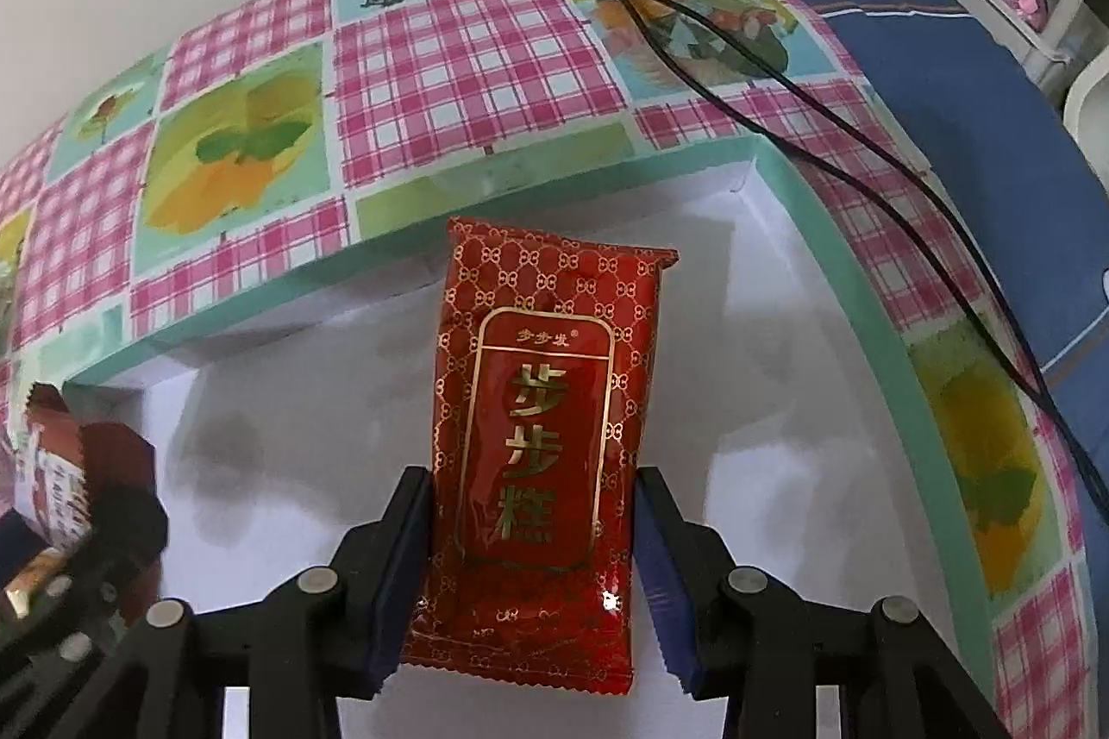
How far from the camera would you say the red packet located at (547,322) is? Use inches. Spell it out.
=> Five inches.
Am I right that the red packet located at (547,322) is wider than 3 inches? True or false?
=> False.
